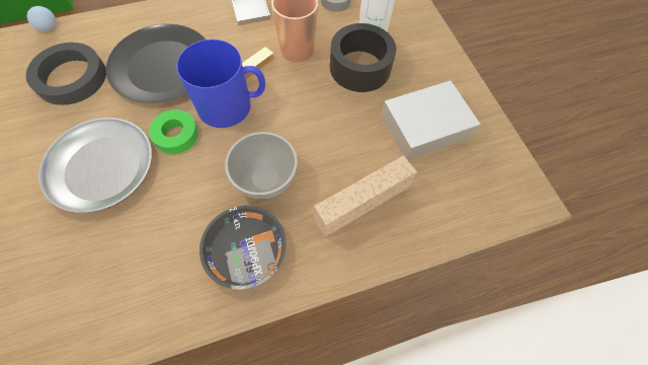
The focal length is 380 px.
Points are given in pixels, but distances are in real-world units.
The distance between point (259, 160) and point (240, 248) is 13.2 centimeters.
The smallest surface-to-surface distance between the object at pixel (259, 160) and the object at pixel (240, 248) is 1.1 centimeters.
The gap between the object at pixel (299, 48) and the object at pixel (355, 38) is 3.0 centimeters.
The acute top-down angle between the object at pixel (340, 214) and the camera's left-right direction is 32 deg.
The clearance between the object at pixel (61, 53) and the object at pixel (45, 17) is 5.7 centimeters.
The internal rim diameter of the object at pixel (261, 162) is 8.9 centimeters.
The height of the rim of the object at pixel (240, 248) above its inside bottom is 1.6 centimeters.
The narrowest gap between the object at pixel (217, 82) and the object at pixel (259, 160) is 5.9 centimeters.
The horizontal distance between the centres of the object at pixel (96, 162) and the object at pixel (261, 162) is 23.7 centimeters.
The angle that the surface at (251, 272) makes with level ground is 0 deg.
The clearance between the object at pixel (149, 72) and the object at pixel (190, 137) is 2.3 centimeters.
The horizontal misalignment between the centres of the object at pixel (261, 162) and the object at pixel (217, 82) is 15.0 centimeters.
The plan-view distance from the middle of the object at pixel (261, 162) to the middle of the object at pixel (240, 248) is 10.8 centimeters.
